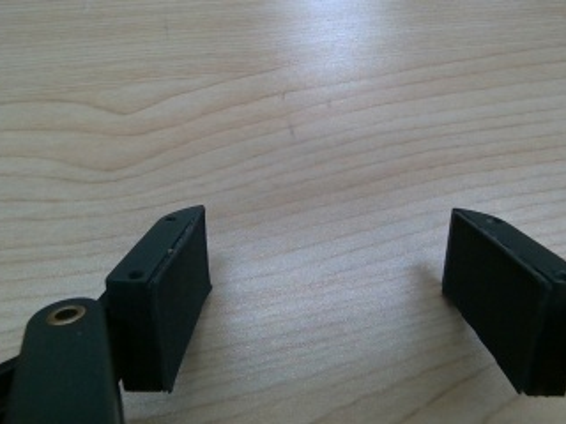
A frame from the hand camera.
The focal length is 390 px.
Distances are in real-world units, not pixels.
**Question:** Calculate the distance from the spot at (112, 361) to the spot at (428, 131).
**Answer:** about 11.9 centimetres

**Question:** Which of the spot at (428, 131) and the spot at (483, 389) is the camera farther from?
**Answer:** the spot at (428, 131)

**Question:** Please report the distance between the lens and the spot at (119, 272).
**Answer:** about 6.7 centimetres

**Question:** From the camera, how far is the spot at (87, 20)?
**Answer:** about 16.7 centimetres

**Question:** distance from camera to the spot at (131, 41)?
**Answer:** about 15.9 centimetres

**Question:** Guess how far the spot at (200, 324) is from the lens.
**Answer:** about 10.2 centimetres

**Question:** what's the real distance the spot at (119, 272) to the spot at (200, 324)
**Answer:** about 4.1 centimetres

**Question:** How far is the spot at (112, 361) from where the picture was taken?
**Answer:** about 5.6 centimetres

